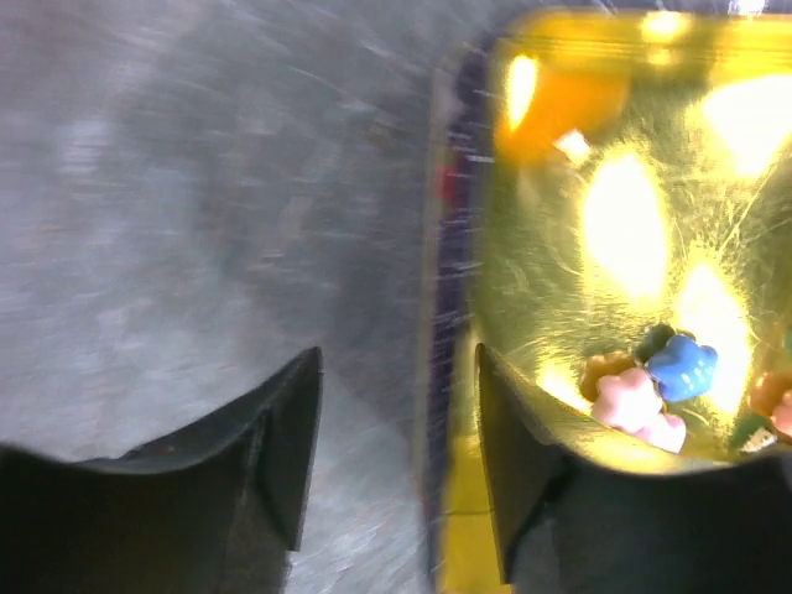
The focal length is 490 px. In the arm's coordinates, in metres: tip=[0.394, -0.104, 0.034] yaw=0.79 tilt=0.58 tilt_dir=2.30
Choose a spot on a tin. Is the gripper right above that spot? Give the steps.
Tin: at (594, 149)
Spot straight below the gripper: (395, 332)
Gap right in the picture ≈ 0.063 m
Gap up in the picture ≈ 0.061 m
Picture right, in the arm's axes = (cos(yaw), sin(yaw)) = (cos(0.79), sin(0.79)) = (0.704, 0.710)
Picture up, in the arm's axes = (-sin(yaw), cos(yaw)) = (-0.710, 0.704)
Move = gap right × picture right + gap up × picture up = 0.063 × (0.704, 0.710) + 0.061 × (-0.710, 0.704) = (0.001, 0.088) m
Target = tip + move = (0.394, -0.104) + (0.001, 0.088) = (0.395, -0.016) m
Length of the move = √(0.001² + 0.088²) = 0.088 m
Lined up (within 0.02 m)? 0.088 ≥ 0.02, so no
